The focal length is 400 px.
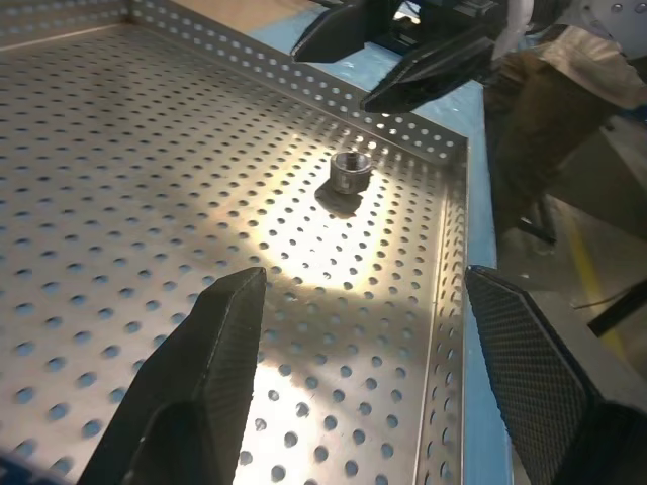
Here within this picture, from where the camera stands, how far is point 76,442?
15.1 centimetres

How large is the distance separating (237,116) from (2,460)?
0.304m

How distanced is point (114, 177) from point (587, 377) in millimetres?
278

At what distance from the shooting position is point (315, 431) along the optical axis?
7.25 inches

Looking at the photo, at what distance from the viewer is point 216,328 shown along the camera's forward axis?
0.235 feet

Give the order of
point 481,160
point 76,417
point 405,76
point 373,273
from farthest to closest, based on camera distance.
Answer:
point 481,160, point 373,273, point 405,76, point 76,417

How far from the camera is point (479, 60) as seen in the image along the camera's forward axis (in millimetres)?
203

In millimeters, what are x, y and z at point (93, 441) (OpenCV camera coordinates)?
(-90, 77, 153)

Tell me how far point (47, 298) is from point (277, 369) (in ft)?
0.386

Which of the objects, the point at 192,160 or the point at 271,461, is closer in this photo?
the point at 271,461

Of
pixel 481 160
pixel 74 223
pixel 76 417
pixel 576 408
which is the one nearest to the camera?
pixel 576 408

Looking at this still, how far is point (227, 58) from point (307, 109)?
0.109 metres

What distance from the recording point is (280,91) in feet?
1.428

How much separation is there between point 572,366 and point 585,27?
310 millimetres

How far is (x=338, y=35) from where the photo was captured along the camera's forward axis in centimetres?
23.2

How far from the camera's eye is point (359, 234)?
0.301 m

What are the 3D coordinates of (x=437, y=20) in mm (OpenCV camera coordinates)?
(64, -127, 221)

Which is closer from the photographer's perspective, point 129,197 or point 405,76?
point 405,76

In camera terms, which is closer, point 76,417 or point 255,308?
point 255,308

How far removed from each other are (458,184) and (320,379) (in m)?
0.245

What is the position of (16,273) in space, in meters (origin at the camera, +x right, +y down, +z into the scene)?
(-0.153, 0.014, 0.195)

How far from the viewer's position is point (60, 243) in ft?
0.703

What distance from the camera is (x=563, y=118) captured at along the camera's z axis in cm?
90.2
